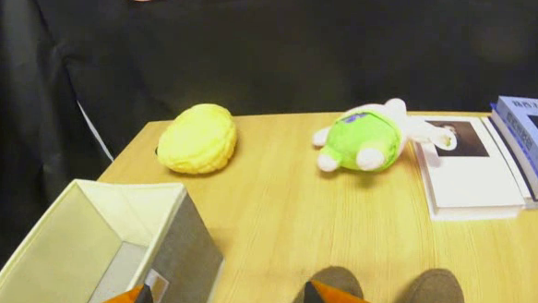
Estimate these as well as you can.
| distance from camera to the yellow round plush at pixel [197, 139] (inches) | 21.6 |
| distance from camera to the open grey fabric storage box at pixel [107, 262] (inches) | 17.7 |
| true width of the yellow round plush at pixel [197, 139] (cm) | 15.1 |
